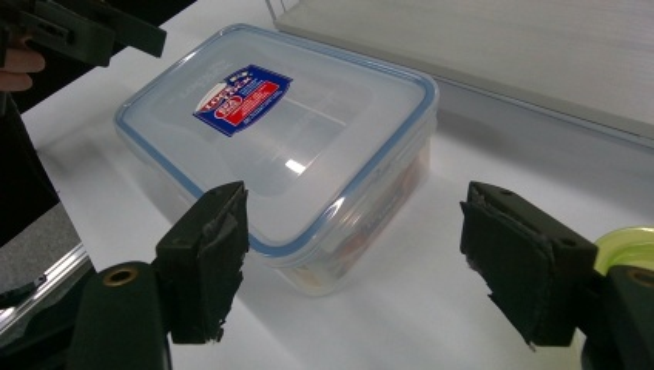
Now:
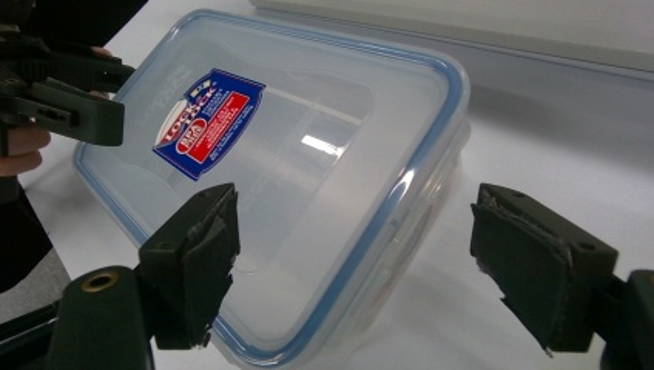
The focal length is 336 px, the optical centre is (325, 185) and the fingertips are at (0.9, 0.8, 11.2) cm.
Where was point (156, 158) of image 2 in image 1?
[196, 120]
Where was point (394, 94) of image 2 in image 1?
[385, 94]
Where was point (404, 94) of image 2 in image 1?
[392, 94]
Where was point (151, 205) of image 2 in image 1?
[188, 155]
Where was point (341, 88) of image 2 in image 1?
[348, 86]
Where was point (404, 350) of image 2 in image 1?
[372, 299]
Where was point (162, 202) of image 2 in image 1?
[198, 152]
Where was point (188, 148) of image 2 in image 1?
[225, 115]
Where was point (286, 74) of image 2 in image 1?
[308, 74]
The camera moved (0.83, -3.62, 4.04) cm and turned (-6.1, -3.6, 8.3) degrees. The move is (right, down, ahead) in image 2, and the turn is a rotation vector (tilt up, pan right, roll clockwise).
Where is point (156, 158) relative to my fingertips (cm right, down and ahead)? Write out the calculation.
Same point in image 1: (196, 120)
Lens distortion: small
Without the rotation = (196, 120) rotated by (6.1, 3.6, -8.3) degrees = (206, 102)
Shift in y = 102 - 158 = -56 px
Pixels from centre = 102 - 185 = -83 px
Depth = (focal length * move down - pixels from centre * move ahead) / shift = (336 * (-3.62) - (-83) * 4.04) / (-56) = (-1216.32 - (-335.32)) / (-56) = -881 / (-56) = 15.7 cm
Right of the camera = (x - centre x) * depth / focal length = (156 - 325) * 15.7 / 336 = -7.9 cm
Down from the camera = (y - centre y) * depth / focal length = (158 - 185) * 15.7 / 336 = -1.3 cm
From the fingertips = (right, down, depth) - fingertips = (-7.9, -1.3, 15.7) - (0.9, 0.8, 11.2) = (-8.8, -2.1, 4.5) cm
Between the fingers? no
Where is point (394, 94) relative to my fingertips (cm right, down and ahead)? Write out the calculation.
Same point in image 1: (385, 94)
Lens distortion: small
Without the rotation = (385, 94) rotated by (6.1, 3.6, -8.3) degrees = (392, 43)
Shift in y = 43 - 94 = -51 px
Pixels from centre = 43 - 185 = -142 px
Depth = (focal length * move down - pixels from centre * move ahead) / shift = (336 * (-3.62) - (-142) * 4.04) / (-51) = (-1216.32 - (-573.68)) / (-51) = -642.64 / (-51) = 12.6 cm
Right of the camera = (x - centre x) * depth / focal length = (394 - 325) * 12.6 / 336 = 2.6 cm
Down from the camera = (y - centre y) * depth / focal length = (94 - 185) * 12.6 / 336 = -3.4 cm
From the fingertips = (right, down, depth) - fingertips = (2.6, -3.4, 12.6) - (0.9, 0.8, 11.2) = (1.7, -4.2, 1.4) cm
Between the fingers? no
